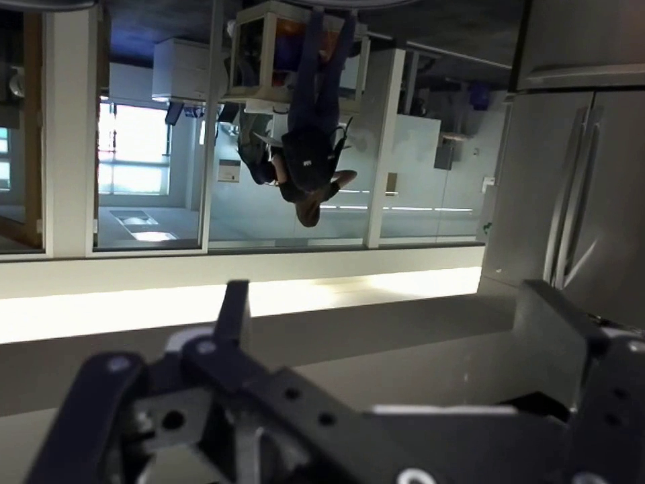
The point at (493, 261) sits 331 cm from the camera.
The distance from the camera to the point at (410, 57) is 514 cm.
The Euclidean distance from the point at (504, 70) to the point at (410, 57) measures 121 cm.
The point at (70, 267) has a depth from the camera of 322 cm.
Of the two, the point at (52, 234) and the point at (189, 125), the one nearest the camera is the point at (52, 234).
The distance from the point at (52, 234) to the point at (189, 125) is 189 cm.
